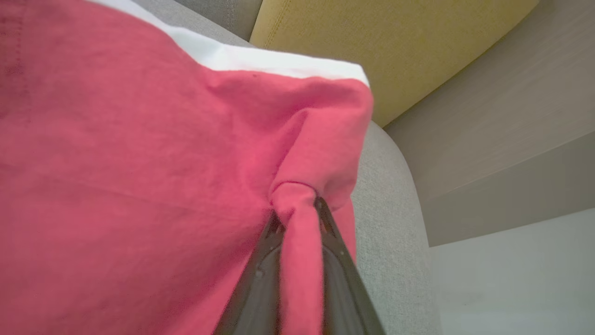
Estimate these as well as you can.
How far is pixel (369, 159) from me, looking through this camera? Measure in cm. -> 29.5 centimeters.
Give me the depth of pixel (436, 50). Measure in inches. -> 12.7 inches.
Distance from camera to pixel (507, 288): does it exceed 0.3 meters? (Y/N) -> Y.
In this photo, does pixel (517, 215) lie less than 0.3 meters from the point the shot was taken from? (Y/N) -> N.
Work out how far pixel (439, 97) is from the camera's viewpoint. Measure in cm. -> 38.9 centimeters.
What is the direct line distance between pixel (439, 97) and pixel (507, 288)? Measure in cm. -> 39.5 centimeters.
